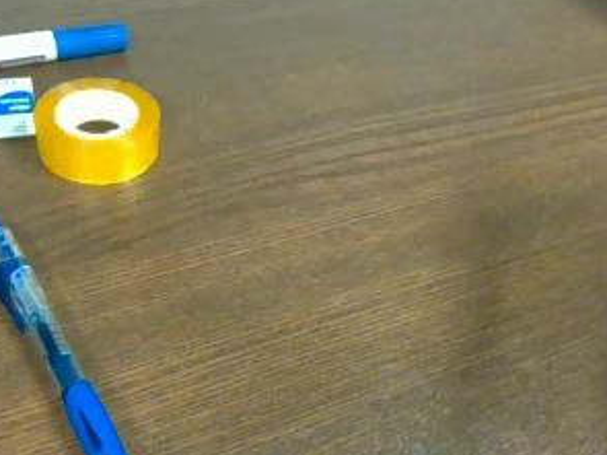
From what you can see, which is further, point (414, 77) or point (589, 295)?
point (414, 77)

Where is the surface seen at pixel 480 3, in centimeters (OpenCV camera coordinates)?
(11.4, -14.6, 46.0)

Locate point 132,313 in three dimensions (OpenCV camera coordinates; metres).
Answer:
(-0.066, 0.033, 0.251)

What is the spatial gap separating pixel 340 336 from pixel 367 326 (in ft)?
0.041

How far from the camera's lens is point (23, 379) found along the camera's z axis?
22.5 centimetres

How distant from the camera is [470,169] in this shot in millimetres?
343

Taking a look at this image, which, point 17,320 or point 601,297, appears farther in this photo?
point 601,297

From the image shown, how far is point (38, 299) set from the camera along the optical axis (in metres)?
0.240

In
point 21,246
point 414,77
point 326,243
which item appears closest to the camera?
point 21,246

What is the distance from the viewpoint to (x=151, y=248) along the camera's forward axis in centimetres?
27.5

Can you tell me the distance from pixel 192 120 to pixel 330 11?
0.458 ft

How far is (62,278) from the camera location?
0.844 feet

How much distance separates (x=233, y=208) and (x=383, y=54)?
0.518 feet

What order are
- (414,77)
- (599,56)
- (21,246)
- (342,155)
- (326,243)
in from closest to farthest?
(21,246) < (326,243) < (342,155) < (414,77) < (599,56)

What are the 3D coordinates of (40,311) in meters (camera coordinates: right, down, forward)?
(-0.096, 0.031, 0.236)

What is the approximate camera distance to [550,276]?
30.1 centimetres

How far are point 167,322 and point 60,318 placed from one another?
0.040 metres

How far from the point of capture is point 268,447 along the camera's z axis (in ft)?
0.735

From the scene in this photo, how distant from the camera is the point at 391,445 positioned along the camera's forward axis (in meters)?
0.233

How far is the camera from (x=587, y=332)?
0.927ft

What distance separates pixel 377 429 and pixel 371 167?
0.138 metres

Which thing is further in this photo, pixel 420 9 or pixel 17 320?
pixel 420 9

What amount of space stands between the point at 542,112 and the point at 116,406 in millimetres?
282
